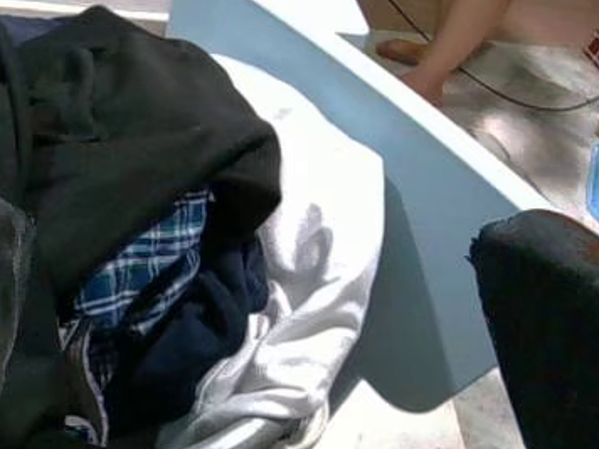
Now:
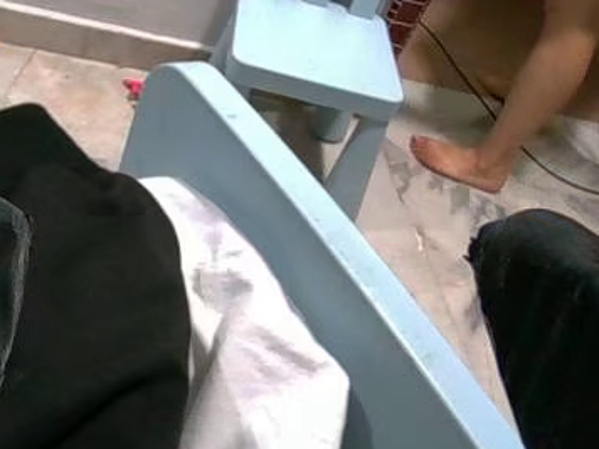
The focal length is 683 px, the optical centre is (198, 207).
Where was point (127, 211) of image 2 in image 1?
[194, 58]
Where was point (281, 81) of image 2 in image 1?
hidden
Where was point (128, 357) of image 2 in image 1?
[233, 122]
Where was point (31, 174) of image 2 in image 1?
[122, 36]
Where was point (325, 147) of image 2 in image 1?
hidden
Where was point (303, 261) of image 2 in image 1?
[331, 86]
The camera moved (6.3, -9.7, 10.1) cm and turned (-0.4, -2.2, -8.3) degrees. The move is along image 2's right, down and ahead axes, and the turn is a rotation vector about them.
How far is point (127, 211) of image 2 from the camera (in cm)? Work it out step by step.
In image 1: (194, 58)
Lens distortion: small
Corrected for the turn = (194, 58) rotated by (0.4, 2.2, 8.3) degrees = (242, 56)
Parallax in y = 56 - 211 = -155 px
Pixels from centre = 56 - 207 = -151 px
Depth = (focal length * move down - pixels from centre * move ahead) / parallax = (683 * (-9.7) - (-151) * 10.1) / (-155) = (-6625.1 - (-1525.1)) / (-155) = -5100 / (-155) = 32.9 cm
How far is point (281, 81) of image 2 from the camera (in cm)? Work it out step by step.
In image 1: hidden, so can't triangulate
Estimated depth ≈ 108.7 cm
